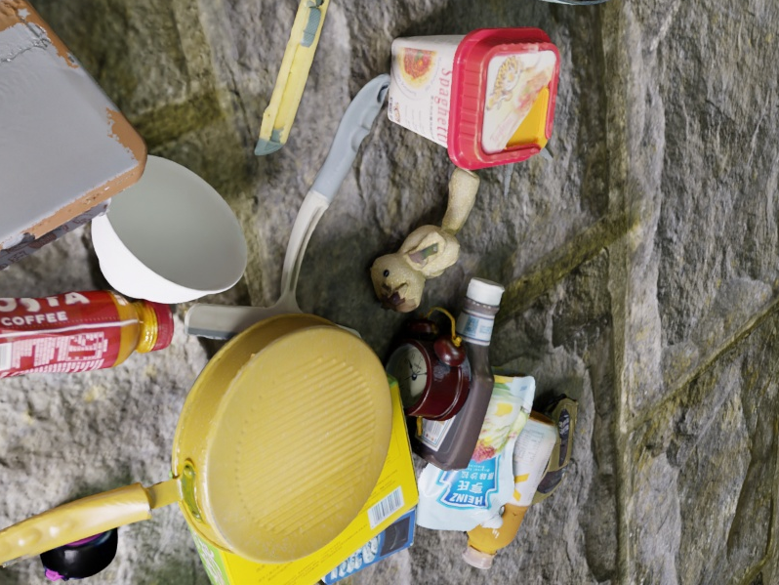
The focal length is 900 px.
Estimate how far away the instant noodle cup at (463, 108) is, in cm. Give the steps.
Edges: (387, 99), (555, 98)
True size ≈ 14.7 cm
Size in the image = √((555 − 387)² + (99 − 98)²) = 168 px
Distance from the camera = focal length × true size ÷ size in the image = 900 × 14.7 ÷ 168 = 78.8 cm
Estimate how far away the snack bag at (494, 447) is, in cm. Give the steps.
Edges: (495, 375), (462, 532)
True size ≈ 17.7 cm
Size in the image = √((495 − 462)² + (532 − 375)²) = 160 px
Distance from the camera = focal length × true size ÷ size in the image = 900 × 17.7 ÷ 160 = 99.6 cm
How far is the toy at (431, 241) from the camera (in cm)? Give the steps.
Edges: (479, 179), (376, 296)
True size ≈ 14.9 cm
Size in the image = √((479 − 376)² + (296 − 179)²) = 156 px
Distance from the camera = focal length × true size ÷ size in the image = 900 × 14.9 ÷ 156 = 86.0 cm
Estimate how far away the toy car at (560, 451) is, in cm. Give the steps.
Edges: (549, 402), (549, 496)
True size ≈ 11.9 cm
Size in the image = 496 − 402 = 94 px
Distance from the camera = focal length × true size ÷ size in the image = 900 × 11.9 ÷ 94 = 113.9 cm
